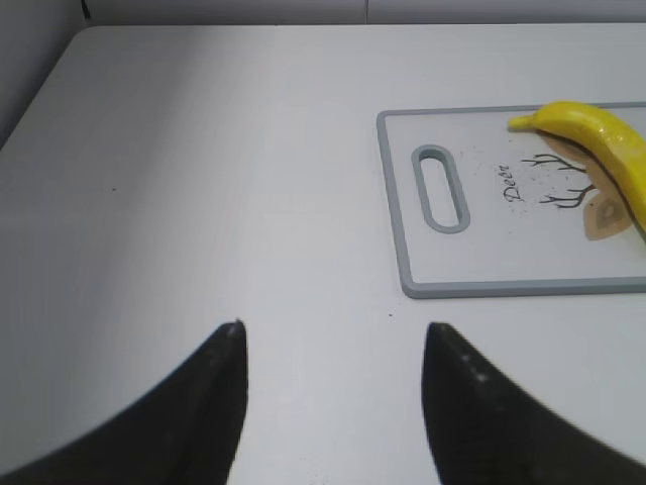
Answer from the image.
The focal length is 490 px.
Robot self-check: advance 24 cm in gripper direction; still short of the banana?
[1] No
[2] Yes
[2] Yes
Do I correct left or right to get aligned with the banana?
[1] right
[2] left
[1] right
